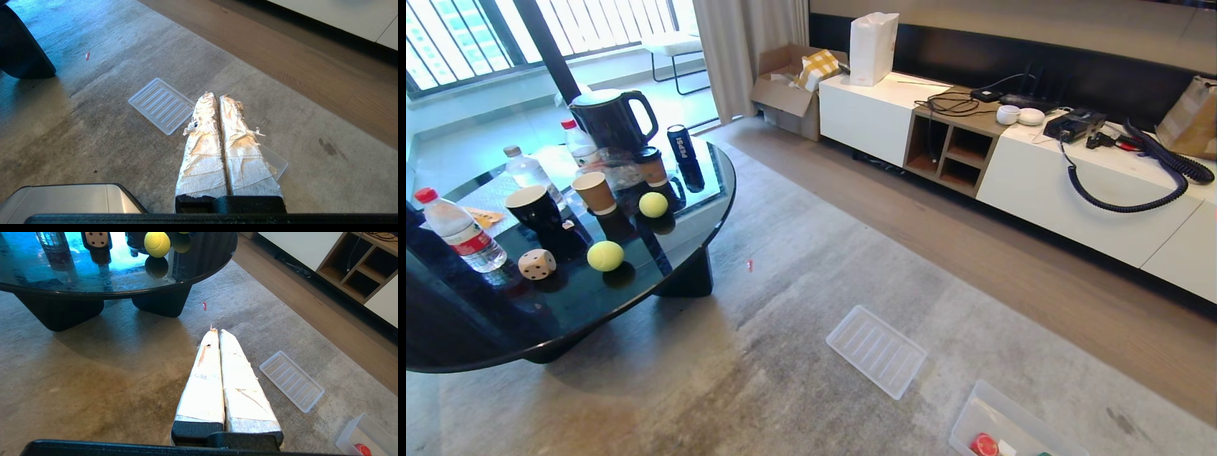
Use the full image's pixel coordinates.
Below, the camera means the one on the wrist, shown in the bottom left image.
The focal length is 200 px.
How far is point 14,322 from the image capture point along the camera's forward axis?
82.4 cm

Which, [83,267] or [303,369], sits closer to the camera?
[83,267]

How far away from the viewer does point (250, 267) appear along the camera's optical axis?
58.88 inches

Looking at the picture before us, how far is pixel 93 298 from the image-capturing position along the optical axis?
0.42 m

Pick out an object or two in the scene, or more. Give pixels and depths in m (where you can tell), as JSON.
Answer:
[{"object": "beige die", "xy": [97, 237]}, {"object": "tennis ball", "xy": [157, 243], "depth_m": 0.492}]

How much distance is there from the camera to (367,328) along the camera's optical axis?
4.289ft

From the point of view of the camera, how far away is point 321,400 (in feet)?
2.90

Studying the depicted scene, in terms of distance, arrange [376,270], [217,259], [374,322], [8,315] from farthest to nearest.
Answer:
[374,322] > [376,270] > [8,315] > [217,259]

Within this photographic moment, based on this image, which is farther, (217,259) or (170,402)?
(170,402)

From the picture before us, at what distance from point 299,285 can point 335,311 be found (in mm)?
304

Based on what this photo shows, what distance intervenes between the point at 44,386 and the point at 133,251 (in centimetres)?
55.9

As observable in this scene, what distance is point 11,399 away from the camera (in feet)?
2.14

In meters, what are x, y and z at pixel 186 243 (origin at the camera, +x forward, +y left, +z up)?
(0.623, 0.039, 0.323)

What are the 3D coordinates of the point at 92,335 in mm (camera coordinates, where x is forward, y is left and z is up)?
(860, 458, 55)

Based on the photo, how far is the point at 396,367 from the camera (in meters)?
1.14

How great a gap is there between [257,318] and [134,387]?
760 millimetres

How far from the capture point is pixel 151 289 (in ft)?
1.48

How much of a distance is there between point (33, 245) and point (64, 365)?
43.7cm
